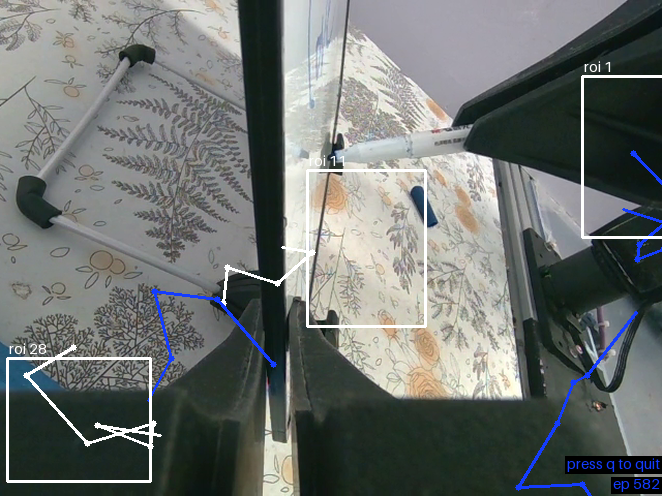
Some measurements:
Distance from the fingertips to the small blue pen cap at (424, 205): 32.6 cm.
